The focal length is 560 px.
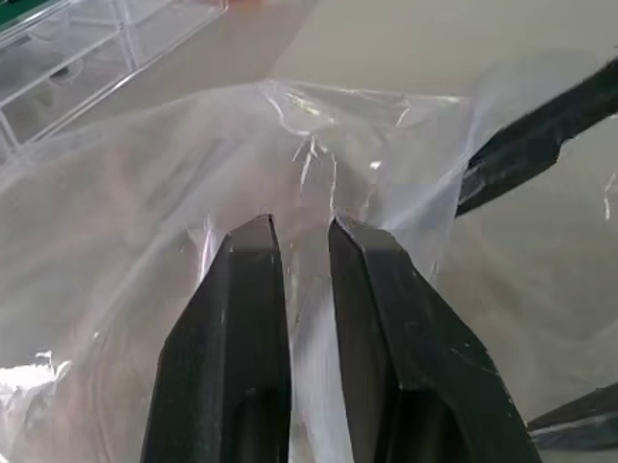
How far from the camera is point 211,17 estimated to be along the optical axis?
53.3 centimetres

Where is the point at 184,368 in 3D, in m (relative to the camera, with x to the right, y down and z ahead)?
(-0.014, 0.016, 0.063)

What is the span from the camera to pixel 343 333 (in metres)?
0.082

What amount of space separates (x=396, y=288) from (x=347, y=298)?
10 mm

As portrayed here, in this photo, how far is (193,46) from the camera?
50.4 cm

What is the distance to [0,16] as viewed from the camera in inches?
14.32

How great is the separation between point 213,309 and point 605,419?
0.405 feet

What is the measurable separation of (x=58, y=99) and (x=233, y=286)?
0.386 m

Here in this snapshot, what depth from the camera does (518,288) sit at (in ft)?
0.785

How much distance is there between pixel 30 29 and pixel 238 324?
1.242 feet

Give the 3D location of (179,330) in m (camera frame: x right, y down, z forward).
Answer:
(-0.016, 0.012, 0.069)

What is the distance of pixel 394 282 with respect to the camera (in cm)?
7.4

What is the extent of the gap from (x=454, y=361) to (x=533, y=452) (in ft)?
0.040

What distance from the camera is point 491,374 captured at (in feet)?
0.217

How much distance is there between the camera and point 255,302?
0.070 m

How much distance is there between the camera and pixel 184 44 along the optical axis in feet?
1.668

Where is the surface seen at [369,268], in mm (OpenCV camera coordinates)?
(8, 5, 76)
